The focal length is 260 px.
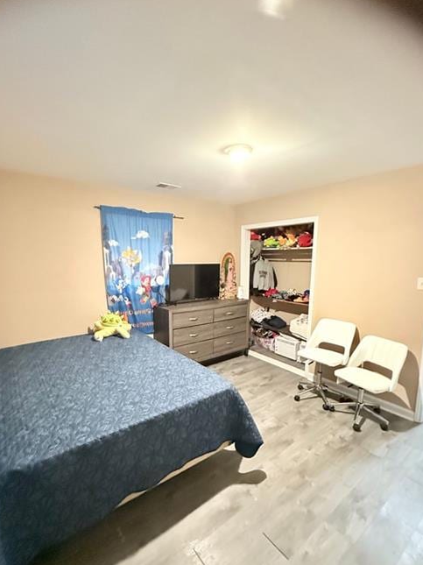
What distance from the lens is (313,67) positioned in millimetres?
1184

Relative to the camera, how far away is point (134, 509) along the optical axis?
1475 mm

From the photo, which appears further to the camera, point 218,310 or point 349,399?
point 218,310

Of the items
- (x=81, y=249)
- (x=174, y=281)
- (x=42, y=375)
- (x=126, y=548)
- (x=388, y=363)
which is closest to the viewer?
(x=126, y=548)

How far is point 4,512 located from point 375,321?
3.18 metres

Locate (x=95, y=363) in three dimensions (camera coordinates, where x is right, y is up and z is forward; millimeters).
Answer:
(-1008, -711, 2158)

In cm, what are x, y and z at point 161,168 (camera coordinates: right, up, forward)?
(-47, 105, 250)

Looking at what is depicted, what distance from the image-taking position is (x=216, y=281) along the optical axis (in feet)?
13.1

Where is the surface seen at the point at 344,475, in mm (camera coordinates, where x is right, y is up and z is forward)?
(951, -1390, 1781)

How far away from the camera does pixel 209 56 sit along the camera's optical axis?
1.11 meters

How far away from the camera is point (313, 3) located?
2.93ft

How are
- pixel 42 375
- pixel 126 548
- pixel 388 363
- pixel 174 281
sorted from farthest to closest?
pixel 174 281 → pixel 388 363 → pixel 42 375 → pixel 126 548

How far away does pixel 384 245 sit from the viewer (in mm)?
2677

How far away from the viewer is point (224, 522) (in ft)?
4.61

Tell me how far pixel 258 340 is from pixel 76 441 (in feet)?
11.7

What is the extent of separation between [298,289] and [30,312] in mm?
3672

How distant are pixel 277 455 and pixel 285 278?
9.56 ft

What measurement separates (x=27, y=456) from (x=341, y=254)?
3.19 meters

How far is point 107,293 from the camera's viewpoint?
3.16 meters

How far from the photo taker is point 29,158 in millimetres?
2233

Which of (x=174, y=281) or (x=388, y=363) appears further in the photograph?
(x=174, y=281)

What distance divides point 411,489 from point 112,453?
198 cm

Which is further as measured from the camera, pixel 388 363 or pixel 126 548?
pixel 388 363
